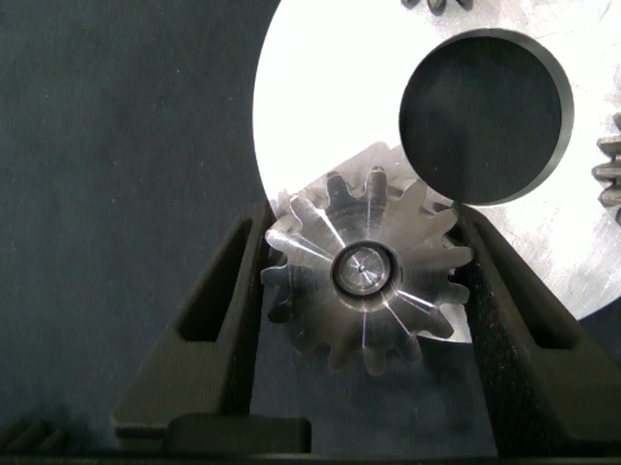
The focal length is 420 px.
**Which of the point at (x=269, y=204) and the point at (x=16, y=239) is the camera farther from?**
The point at (x=16, y=239).

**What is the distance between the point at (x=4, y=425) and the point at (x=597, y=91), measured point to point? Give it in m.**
About 0.234 m.

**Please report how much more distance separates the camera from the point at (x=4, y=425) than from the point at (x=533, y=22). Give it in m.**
About 0.046 m.

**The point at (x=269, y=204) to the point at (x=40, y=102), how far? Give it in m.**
About 0.086 m.

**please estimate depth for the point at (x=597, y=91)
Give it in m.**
About 0.118 m.

